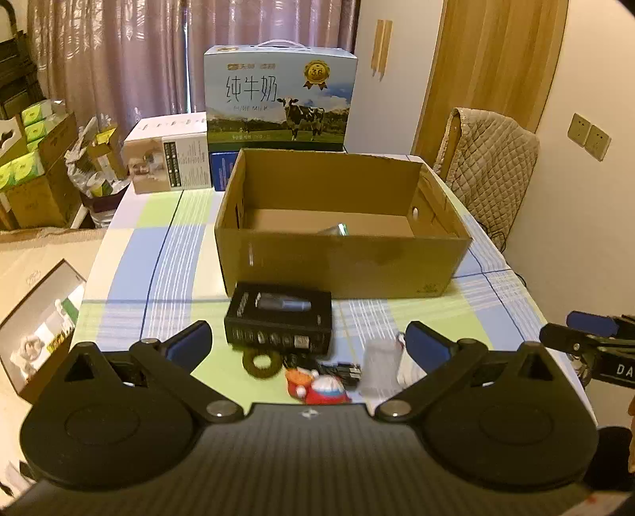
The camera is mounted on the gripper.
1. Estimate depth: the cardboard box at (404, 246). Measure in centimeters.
35.7 cm
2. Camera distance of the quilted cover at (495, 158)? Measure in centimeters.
78.2 cm
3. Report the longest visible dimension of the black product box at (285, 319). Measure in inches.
4.9 in
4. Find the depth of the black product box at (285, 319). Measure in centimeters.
34.0 cm
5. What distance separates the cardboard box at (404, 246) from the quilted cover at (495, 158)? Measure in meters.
0.701 m
